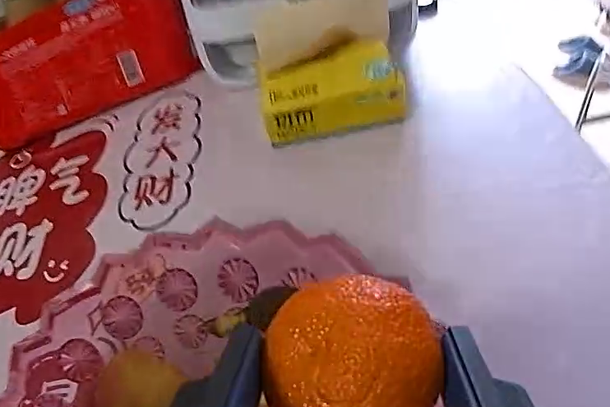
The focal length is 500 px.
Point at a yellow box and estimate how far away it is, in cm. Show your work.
Pixel: (350, 88)
Edge pixels: (261, 104), (402, 75)
Size in pixels = √((402 - 261)² + (104 - 75)²) = 144 px
Physical size ≈ 13.2 cm
Depth = focal length × physical size / size in pixels = 500 × 13.2 / 144 = 45.8 cm
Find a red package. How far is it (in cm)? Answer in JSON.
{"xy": [113, 43], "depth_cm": 51.6}
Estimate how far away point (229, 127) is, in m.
0.510
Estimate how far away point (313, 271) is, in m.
0.305
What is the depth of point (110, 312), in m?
0.301
